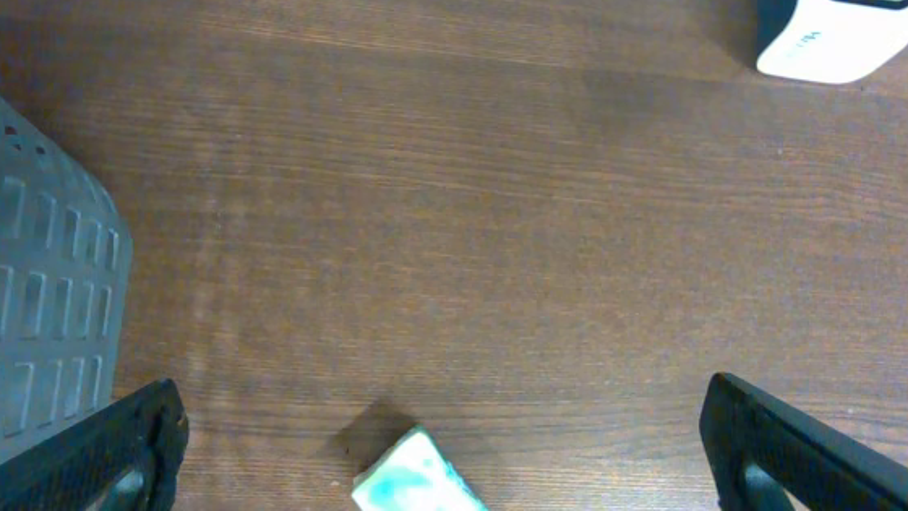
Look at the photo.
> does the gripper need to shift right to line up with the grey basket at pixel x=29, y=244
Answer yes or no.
No.
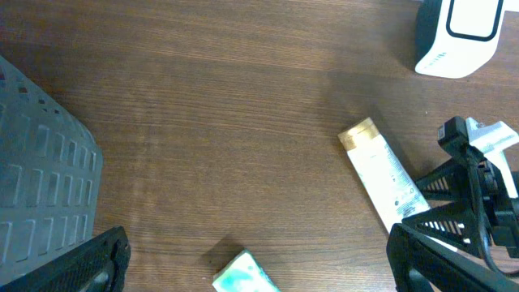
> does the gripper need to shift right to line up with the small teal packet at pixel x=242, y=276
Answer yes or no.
No.
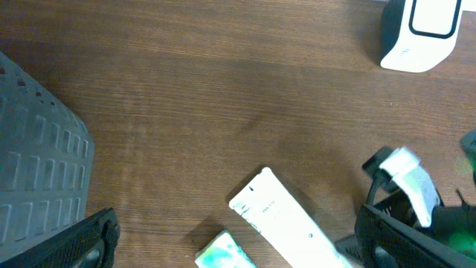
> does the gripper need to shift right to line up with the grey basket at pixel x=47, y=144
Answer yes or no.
No.
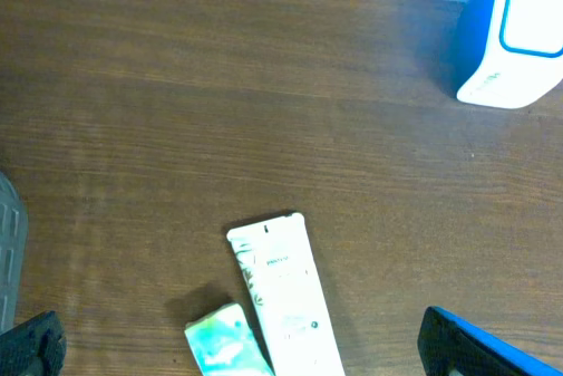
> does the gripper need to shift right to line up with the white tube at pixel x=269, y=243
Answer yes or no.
Yes.
